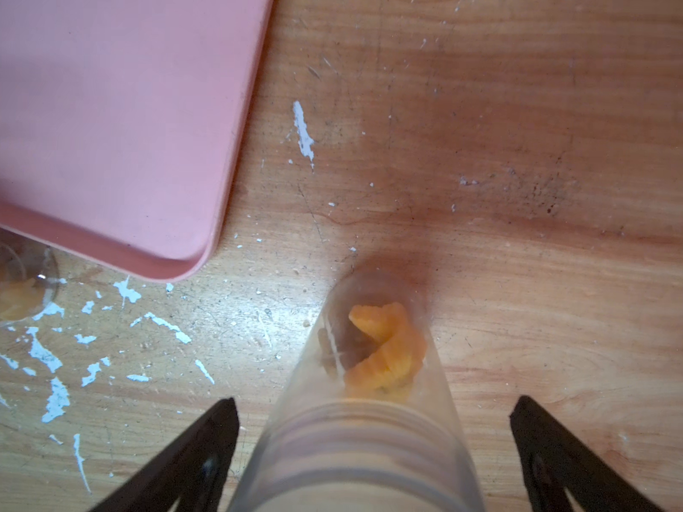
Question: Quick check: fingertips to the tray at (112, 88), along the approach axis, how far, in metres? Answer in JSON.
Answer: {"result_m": 0.108}

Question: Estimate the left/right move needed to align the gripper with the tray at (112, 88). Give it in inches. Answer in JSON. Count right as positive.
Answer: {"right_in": -5.6}

